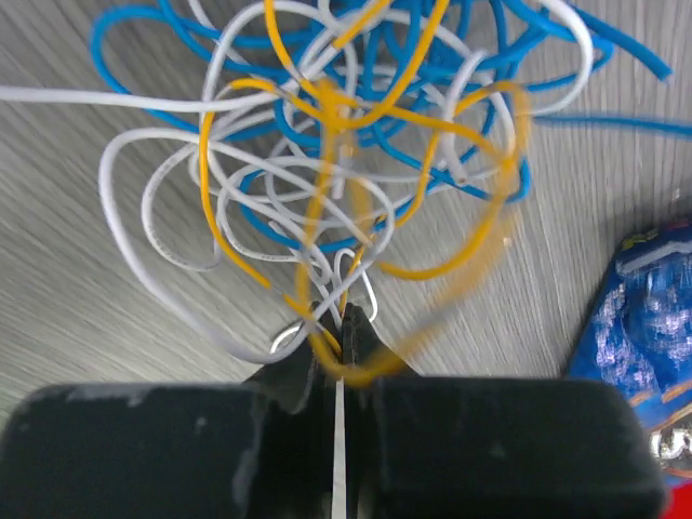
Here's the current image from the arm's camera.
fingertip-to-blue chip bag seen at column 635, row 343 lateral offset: right 13.3 centimeters
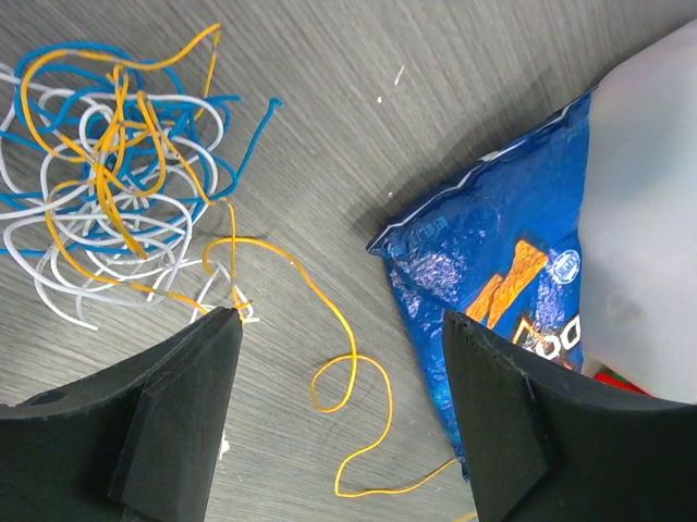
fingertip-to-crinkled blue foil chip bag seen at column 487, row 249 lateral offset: right 9.0 centimeters
